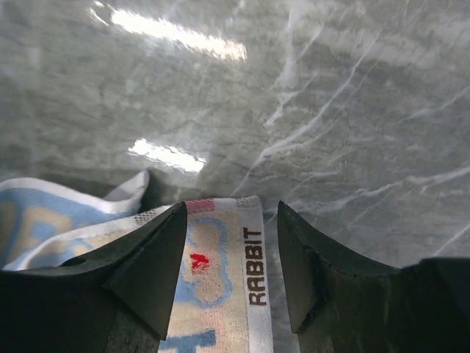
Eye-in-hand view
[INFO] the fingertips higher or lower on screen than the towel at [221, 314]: higher
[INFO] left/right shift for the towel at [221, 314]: left: 0.005 m
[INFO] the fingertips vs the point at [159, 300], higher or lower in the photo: higher
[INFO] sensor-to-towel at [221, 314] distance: 0.161 m
